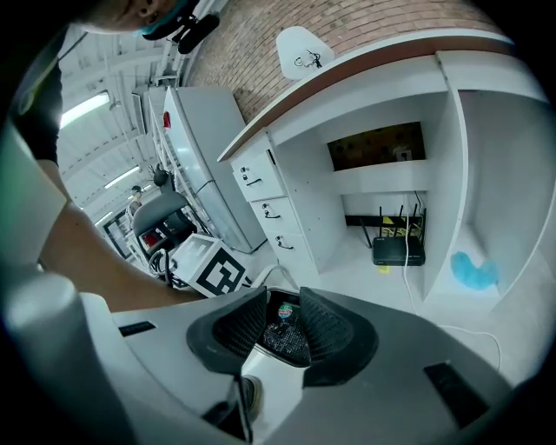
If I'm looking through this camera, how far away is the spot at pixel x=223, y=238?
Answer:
Somewhere near 135.2 cm.
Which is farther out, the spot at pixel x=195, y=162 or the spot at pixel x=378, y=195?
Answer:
The spot at pixel x=195, y=162 is farther.
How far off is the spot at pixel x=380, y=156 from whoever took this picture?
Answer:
It's 60.4 cm away.
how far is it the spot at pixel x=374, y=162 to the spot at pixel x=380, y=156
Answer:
Just about 4.8 cm.
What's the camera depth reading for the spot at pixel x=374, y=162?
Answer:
About 64.2 cm from the camera.
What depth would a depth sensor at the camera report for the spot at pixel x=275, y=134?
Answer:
Roughly 39.5 cm.
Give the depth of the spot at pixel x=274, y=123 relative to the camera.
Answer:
Roughly 37.0 cm from the viewpoint.
